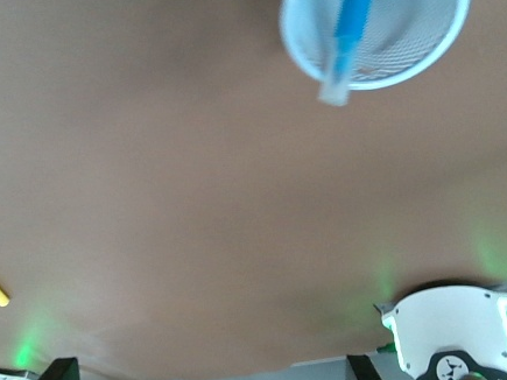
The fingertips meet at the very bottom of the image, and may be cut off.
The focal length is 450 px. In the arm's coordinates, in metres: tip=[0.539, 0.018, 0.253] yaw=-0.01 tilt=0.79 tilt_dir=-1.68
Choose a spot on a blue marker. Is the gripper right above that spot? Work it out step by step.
Blue marker: at (354, 5)
Going straight down, the gripper lands at: (256, 3)
Error right in the image ≈ 0.058 m
Error up in the image ≈ 0.039 m
Image right, in the arm's axes = (cos(yaw), sin(yaw)) = (cos(-0.01), sin(-0.01)) = (1.000, -0.010)
Image up, in the arm's axes = (-sin(yaw), cos(yaw)) = (0.010, 1.000)
Move = error right × image right + error up × image up = 0.058 × (1.000, -0.010) + 0.039 × (0.010, 1.000) = (0.058, 0.038) m
Goal = tip + move = (0.539, 0.018) + (0.058, 0.038) = (0.597, 0.056) m
Length of the move = √(0.058² + 0.038²) = 0.069 m
Lined up (within 0.02 m)? 0.069 ≥ 0.02, so no
